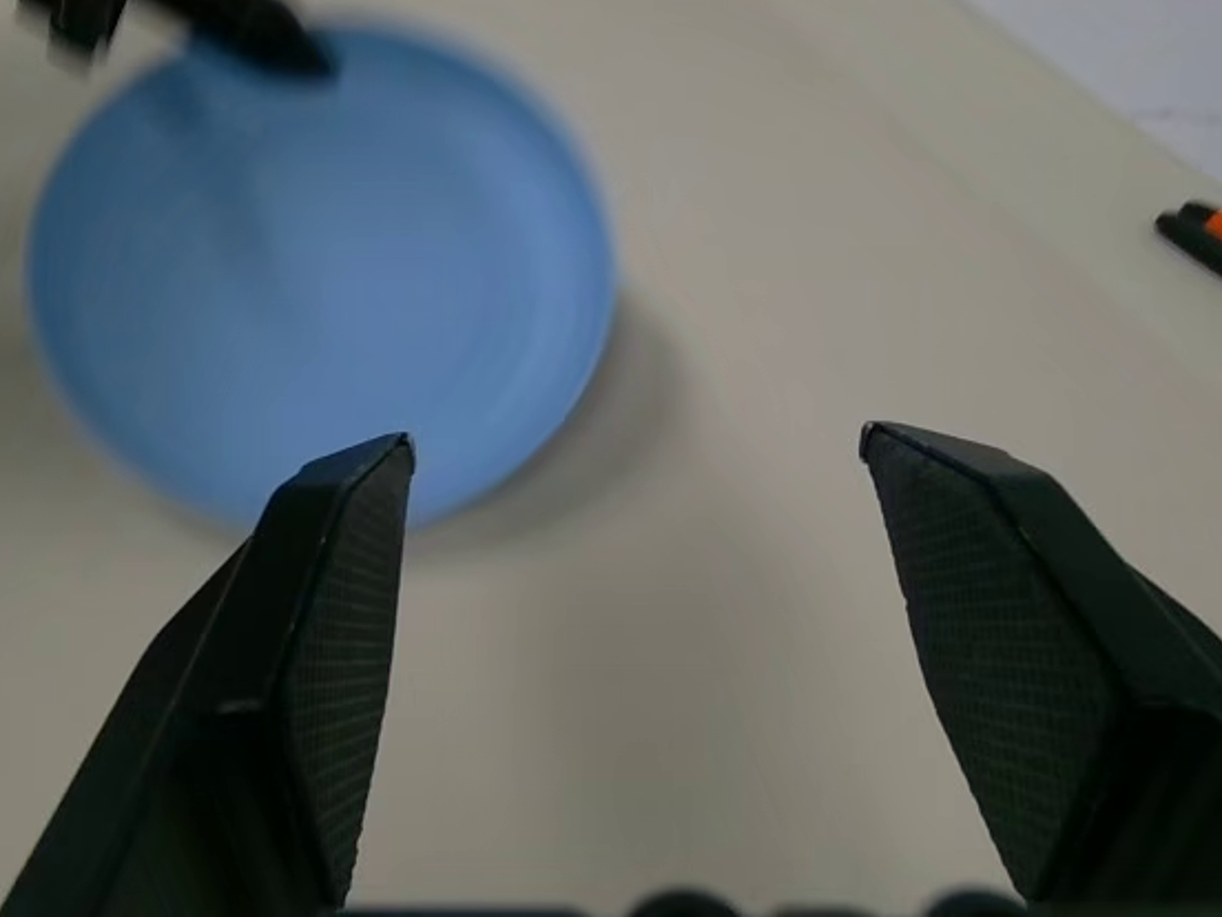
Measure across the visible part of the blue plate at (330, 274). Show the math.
Real size ≈ 18.4 cm
Edges: (27, 274), (616, 274)
Size in pixels = 616 - 27 = 589 px
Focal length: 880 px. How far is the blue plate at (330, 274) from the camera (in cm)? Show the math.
Depth = focal length · real size / size in pixels = 880 · 18.4 / 589 = 27.5 cm
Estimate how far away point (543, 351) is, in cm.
29.6
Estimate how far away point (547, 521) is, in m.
0.286
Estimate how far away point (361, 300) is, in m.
0.303
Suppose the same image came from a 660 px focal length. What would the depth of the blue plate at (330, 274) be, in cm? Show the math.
Depth = focal length · real size / size in pixels = 660 · 18.4 / 589 = 20.6 cm
